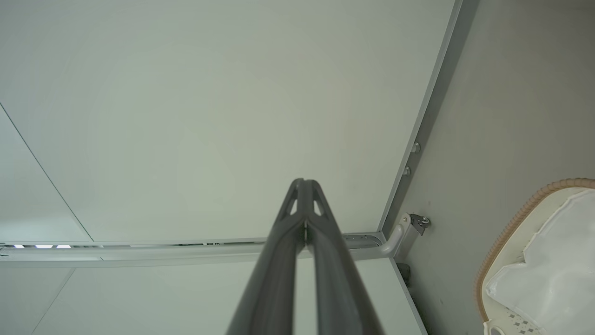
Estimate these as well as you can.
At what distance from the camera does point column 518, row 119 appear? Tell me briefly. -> The estimated depth of point column 518, row 119 from the camera is 45.5 cm.
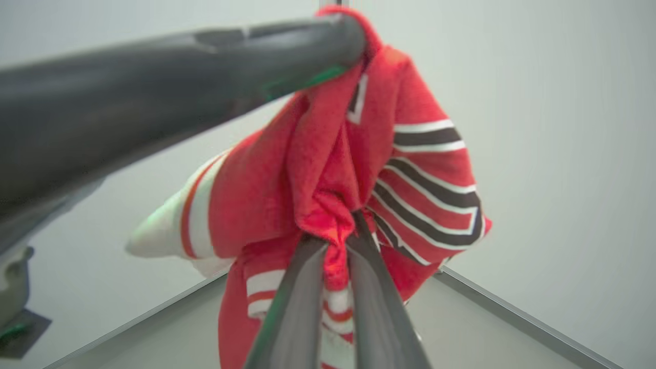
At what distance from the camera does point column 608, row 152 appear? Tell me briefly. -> The estimated depth of point column 608, row 152 from the camera is 38.4 cm.
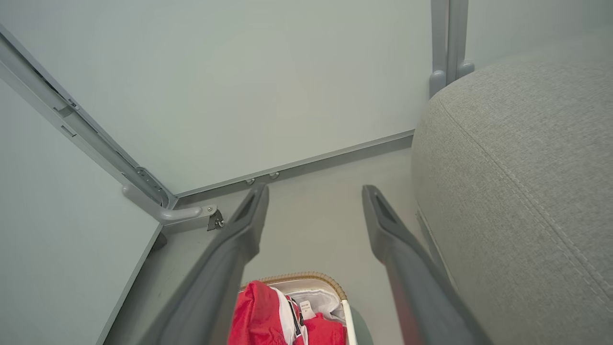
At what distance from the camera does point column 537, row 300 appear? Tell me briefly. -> The estimated depth of point column 537, row 300 from the camera is 17.9 cm.
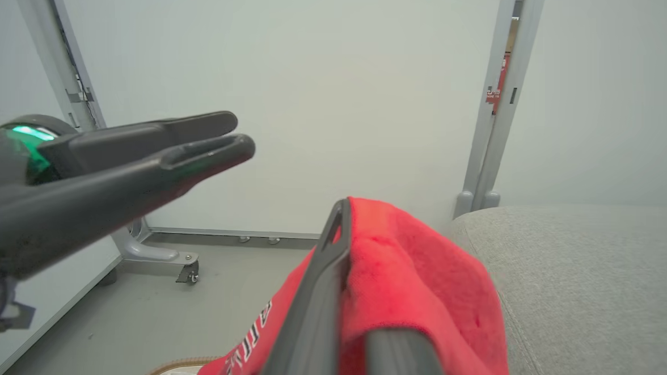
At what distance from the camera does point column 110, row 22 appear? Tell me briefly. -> The estimated depth of point column 110, row 22 from the camera is 61.5 cm.
